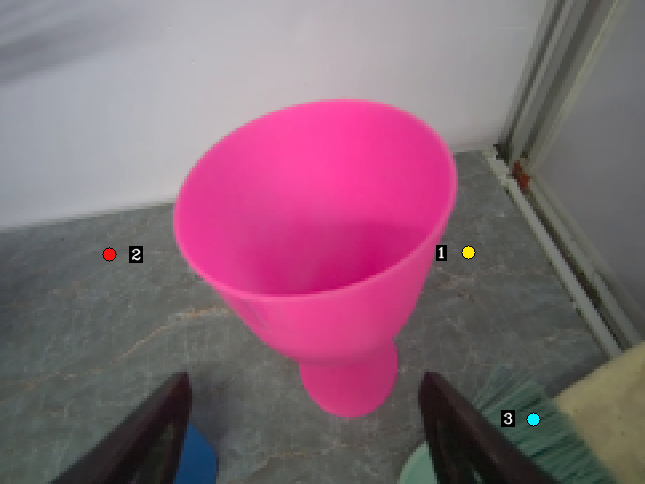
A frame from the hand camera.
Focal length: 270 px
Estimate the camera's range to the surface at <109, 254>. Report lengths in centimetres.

Approx. 32.2 cm

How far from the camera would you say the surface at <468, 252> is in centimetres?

Approx. 24.5 cm

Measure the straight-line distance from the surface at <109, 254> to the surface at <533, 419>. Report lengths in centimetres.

Approx. 42.4 cm

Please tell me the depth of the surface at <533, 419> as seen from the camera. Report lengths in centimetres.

Approx. 16.3 cm

